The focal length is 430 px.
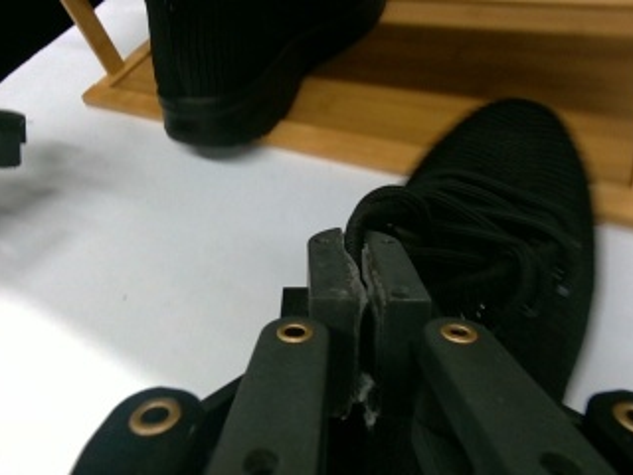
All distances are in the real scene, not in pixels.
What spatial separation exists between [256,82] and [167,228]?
116mm

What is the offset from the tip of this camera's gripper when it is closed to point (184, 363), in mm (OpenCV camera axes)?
(-78, 61, 116)

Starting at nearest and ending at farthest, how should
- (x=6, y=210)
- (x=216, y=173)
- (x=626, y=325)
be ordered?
(x=626, y=325) → (x=216, y=173) → (x=6, y=210)

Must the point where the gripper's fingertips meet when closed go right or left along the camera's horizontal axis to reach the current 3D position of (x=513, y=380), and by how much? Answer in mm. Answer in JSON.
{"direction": "right", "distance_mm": 20}

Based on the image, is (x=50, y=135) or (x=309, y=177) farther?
(x=50, y=135)

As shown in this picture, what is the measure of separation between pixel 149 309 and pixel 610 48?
1.166ft

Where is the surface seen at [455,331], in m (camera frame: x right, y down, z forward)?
(0.024, 0.016, 0.074)

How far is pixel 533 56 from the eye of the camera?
313mm

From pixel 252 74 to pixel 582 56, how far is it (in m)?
0.231

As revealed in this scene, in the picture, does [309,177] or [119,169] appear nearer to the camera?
[309,177]

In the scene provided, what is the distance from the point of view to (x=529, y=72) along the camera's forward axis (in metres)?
0.304

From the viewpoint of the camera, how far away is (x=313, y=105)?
0.330 m

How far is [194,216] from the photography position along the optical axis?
29.2 cm

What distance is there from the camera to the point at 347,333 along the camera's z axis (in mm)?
82

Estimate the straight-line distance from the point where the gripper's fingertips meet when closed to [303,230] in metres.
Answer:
0.155

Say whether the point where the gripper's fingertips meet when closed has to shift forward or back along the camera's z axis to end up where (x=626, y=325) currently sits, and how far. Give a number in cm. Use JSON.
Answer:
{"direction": "forward", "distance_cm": 8.4}

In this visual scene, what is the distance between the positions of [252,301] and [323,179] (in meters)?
0.097

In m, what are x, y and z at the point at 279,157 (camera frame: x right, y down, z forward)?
(-0.026, -0.058, 0.310)

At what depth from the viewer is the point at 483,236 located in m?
0.157

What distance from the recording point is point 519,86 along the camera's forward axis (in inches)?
11.70

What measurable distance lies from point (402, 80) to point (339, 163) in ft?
0.301

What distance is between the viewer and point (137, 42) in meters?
0.459

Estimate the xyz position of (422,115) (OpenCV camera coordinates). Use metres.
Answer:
(0.073, -0.085, 0.299)

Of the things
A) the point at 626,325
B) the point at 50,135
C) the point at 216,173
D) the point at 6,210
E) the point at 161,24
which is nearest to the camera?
the point at 626,325

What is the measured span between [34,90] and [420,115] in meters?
0.405

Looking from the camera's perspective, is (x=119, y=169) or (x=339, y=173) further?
(x=119, y=169)

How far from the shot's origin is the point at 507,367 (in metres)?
0.063
